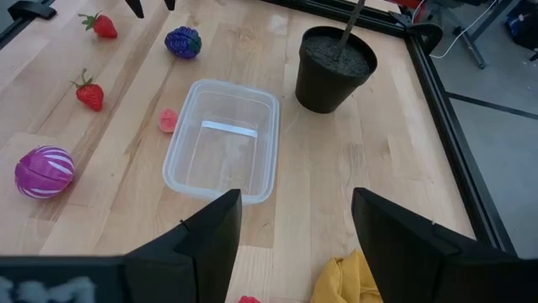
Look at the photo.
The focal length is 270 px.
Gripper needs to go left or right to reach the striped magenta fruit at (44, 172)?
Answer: left
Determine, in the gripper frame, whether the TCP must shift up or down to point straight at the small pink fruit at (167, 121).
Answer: down
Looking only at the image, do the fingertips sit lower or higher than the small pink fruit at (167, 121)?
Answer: Lower
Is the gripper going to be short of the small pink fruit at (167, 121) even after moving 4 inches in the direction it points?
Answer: Yes
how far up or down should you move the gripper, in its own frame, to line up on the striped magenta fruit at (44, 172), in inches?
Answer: 2.2 down
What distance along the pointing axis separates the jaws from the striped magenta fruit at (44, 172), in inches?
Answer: 5.8
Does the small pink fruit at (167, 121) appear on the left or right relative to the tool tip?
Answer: left
